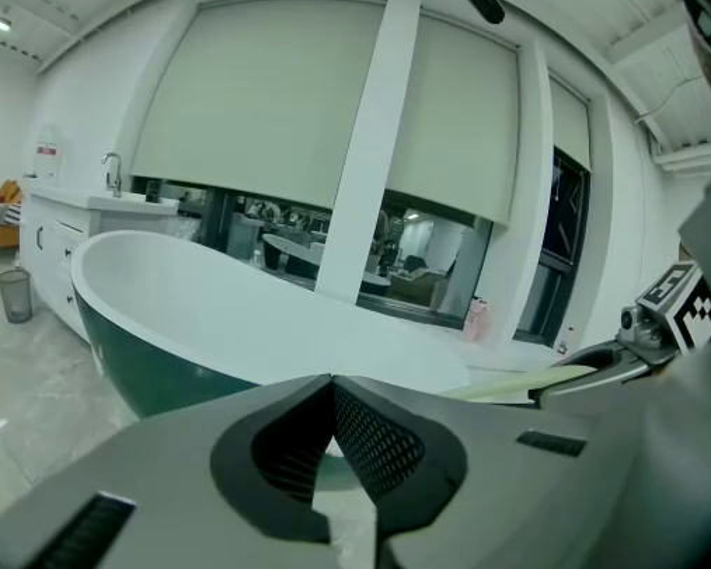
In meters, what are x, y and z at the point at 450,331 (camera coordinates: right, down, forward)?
(0.601, 0.301, 1.284)

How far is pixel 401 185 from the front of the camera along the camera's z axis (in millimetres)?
1034

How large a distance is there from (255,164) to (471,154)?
1215 millimetres

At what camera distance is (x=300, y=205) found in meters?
1.239

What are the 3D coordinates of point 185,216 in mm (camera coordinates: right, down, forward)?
(-1154, -451, 1137)

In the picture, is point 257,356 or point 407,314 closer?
point 257,356

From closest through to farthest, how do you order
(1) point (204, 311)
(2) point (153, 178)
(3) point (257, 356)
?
(1) point (204, 311)
(3) point (257, 356)
(2) point (153, 178)

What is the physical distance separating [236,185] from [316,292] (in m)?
0.752

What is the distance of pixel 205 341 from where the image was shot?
770 millimetres

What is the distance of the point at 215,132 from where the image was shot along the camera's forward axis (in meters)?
0.902

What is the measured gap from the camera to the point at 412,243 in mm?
1400

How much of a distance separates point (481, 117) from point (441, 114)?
275 millimetres

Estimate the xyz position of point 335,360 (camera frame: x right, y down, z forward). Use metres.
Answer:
(-0.085, 0.346, 0.929)

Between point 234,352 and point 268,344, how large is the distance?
0.519 feet

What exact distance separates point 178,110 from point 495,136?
202.9 cm

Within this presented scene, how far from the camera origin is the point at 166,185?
1073 mm

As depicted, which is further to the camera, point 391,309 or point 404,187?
point 391,309

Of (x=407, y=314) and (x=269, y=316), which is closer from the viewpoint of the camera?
(x=269, y=316)

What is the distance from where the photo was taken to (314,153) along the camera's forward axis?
96.7 centimetres

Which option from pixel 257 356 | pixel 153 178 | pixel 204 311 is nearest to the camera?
pixel 204 311

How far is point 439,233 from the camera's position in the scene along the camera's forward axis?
4.580ft

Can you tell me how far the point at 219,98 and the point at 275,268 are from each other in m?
1.194

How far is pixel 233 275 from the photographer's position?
0.860 m
